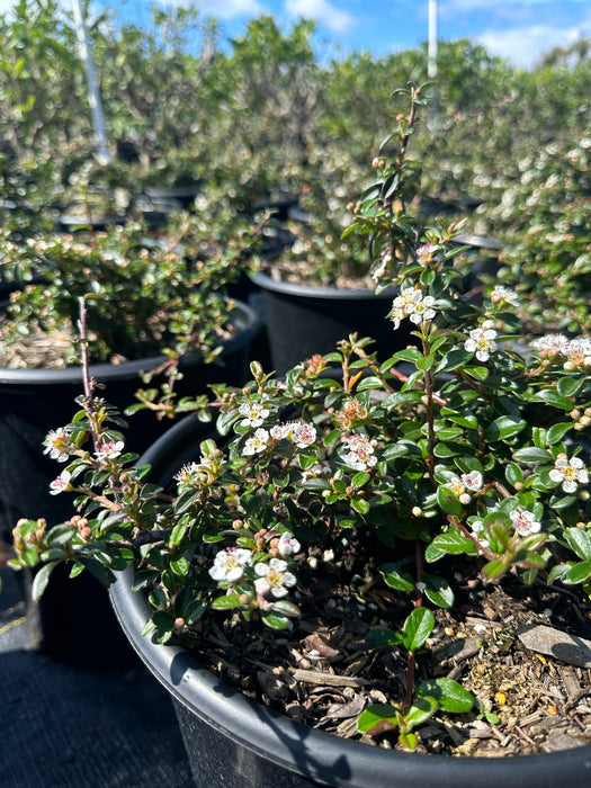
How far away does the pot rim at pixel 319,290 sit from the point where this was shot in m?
1.23 m
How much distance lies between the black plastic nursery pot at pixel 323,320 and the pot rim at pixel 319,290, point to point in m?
0.05 m
